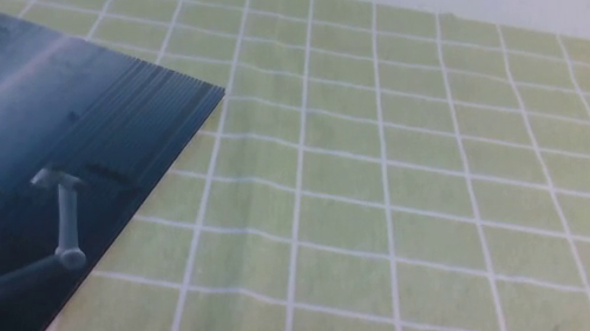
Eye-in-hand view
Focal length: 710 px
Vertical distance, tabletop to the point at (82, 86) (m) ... 0.000
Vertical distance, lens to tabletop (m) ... 0.235
